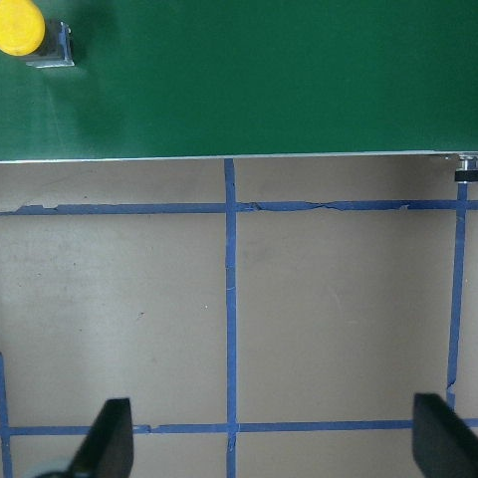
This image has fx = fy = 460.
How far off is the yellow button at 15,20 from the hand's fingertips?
Estimated at 32.1 centimeters.
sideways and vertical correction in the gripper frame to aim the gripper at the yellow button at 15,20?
Go 17.0 centimeters to the left and 19.4 centimeters up.
